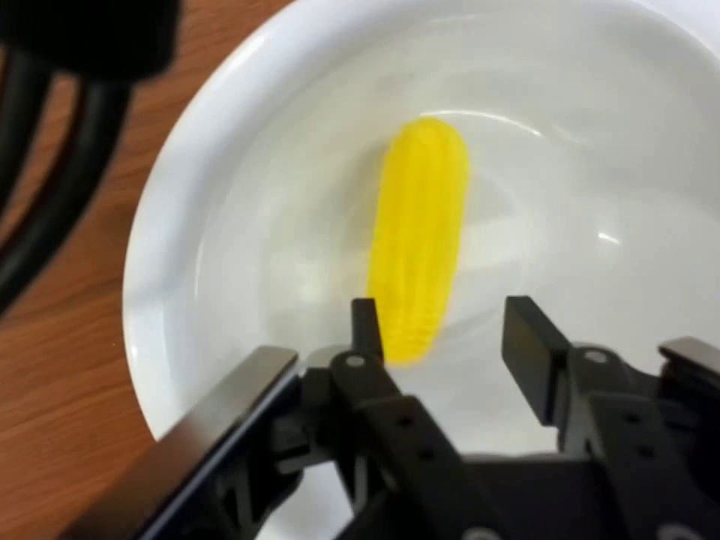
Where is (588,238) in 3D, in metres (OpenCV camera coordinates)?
(0.086, -0.012, 0.208)

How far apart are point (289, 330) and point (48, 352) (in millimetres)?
100

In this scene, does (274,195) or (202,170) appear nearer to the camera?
(202,170)

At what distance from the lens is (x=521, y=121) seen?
192 millimetres

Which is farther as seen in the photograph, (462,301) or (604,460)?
(462,301)

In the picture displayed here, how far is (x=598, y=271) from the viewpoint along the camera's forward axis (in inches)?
8.24

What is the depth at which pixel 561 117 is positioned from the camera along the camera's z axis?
0.19 m

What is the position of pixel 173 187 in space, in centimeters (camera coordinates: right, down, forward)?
(-5.4, -2.4, 16.0)

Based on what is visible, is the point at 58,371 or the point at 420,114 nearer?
the point at 420,114

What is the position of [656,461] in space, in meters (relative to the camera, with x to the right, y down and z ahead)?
(0.046, 0.030, 0.086)

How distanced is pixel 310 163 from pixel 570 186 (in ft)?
0.31

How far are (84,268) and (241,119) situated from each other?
0.10 meters

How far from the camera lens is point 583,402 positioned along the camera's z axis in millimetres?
106

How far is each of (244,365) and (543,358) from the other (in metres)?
0.07

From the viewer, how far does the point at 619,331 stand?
0.674 ft

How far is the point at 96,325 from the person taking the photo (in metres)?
0.22

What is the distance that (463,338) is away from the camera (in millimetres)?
228

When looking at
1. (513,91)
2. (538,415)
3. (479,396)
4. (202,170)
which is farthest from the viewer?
(479,396)

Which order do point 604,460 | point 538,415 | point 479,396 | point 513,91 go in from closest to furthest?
point 604,460
point 538,415
point 513,91
point 479,396

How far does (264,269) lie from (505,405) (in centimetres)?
11.0

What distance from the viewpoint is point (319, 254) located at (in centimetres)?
21.2

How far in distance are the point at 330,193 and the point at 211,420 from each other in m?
0.12

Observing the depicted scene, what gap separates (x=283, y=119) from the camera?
0.17 metres
